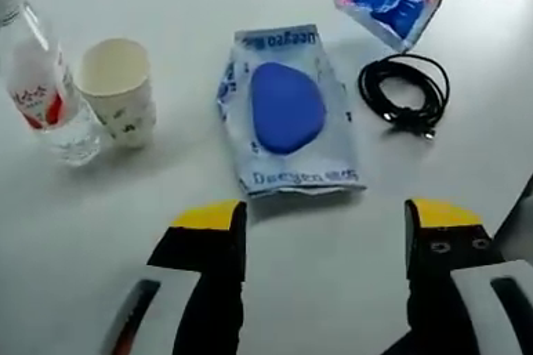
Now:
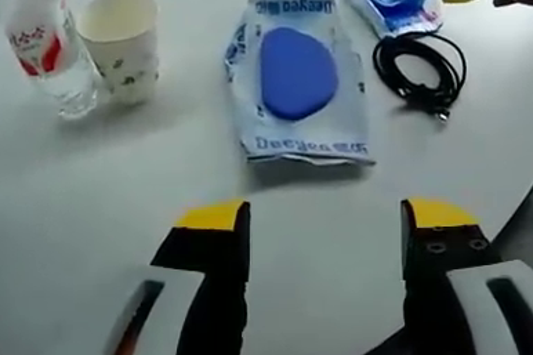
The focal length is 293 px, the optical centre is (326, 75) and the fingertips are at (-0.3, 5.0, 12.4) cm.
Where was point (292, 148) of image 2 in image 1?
[286, 181]
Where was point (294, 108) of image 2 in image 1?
[286, 142]
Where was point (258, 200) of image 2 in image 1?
[259, 231]
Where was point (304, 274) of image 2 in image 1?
[307, 293]
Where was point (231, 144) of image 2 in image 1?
[230, 180]
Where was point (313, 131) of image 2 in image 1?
[305, 162]
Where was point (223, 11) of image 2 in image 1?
[211, 48]
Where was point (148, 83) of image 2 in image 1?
[147, 129]
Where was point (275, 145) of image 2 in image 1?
[271, 180]
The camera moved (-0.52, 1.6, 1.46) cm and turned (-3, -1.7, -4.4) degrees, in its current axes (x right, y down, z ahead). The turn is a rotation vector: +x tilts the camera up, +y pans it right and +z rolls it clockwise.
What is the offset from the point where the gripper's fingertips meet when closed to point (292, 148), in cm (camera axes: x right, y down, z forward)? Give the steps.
Same point in image 1: (286, 181)
Lens distortion: too large to triangulate
Depth by eye: about 20.6 cm
Right of the camera: about -2.5 cm
Down from the camera: about 5.3 cm
Offset = (right, down, depth) - fingertips = (-2.5, 5.3, 20.6) - (-0.3, 5.0, 12.4) = (-2.2, 0.3, 8.2) cm
Is that point where the fingertips would close? no
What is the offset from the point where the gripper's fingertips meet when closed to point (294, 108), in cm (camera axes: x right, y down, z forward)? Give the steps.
Same point in image 1: (286, 142)
Lens distortion: too large to triangulate
Depth by eye: about 24.1 cm
Right of the camera = (x - centre x) * depth / focal length = (294 - 326) * 24.1 / 293 = -2.6 cm
Down from the camera = (y - centre y) * depth / focal length = (108 - 75) * 24.1 / 293 = 2.7 cm
Offset = (right, down, depth) - fingertips = (-2.6, 2.7, 24.1) - (-0.3, 5.0, 12.4) = (-2.3, -2.3, 11.7) cm
Is that point where the fingertips would close? no
